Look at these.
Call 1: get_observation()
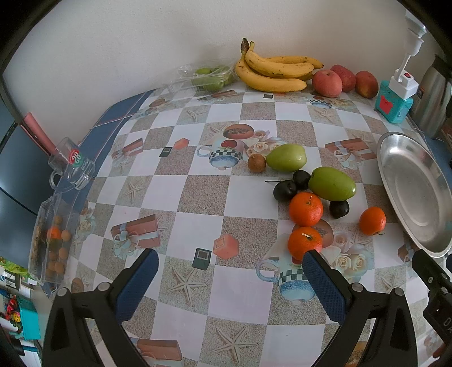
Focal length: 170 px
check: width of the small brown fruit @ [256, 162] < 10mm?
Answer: no
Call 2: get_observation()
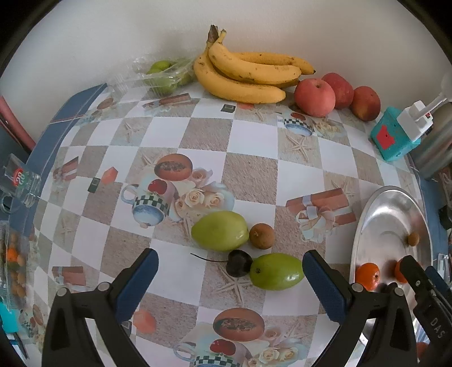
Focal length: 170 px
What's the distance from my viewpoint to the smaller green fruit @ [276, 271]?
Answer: 137mm, roughly.
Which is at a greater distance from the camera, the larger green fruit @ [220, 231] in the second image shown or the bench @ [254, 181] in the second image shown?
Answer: I think the bench.
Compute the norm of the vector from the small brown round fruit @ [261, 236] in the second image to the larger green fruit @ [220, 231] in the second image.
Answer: Around 40mm, point to point.
